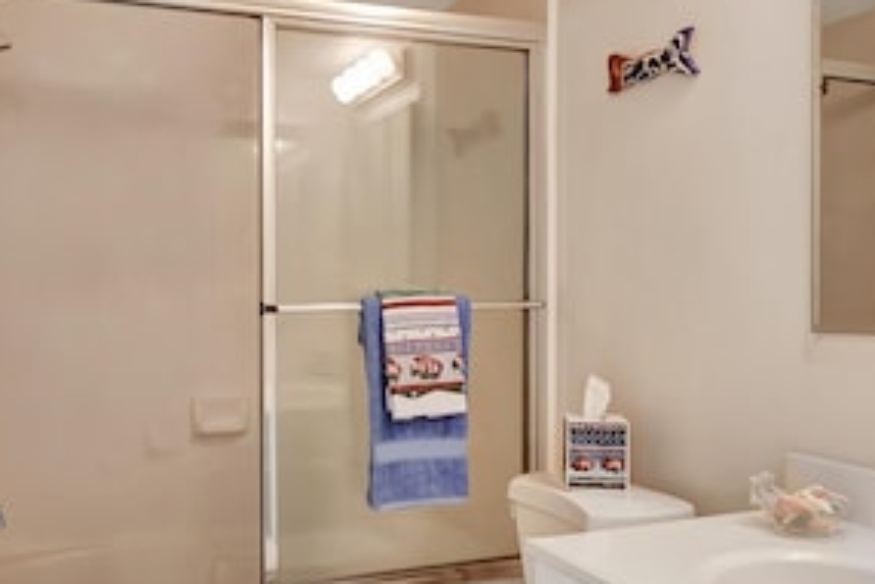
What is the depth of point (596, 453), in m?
2.047
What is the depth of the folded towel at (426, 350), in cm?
237.1
